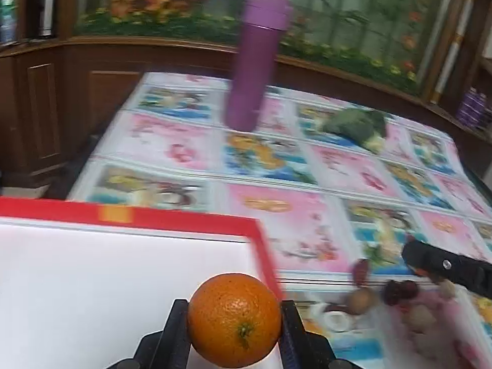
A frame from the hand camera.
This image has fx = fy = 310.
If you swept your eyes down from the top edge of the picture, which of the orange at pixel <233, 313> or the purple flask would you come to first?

The purple flask

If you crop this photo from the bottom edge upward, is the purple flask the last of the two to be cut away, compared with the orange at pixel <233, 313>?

Yes

